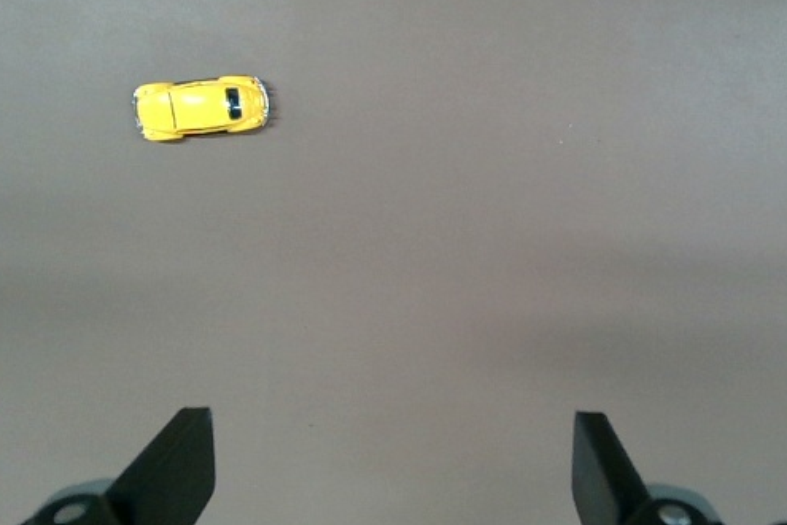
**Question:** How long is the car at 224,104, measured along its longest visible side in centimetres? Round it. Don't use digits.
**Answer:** eleven centimetres

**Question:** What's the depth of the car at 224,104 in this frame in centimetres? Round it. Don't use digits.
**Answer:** forty-nine centimetres

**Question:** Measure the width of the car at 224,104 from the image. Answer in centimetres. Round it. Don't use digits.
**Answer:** four centimetres

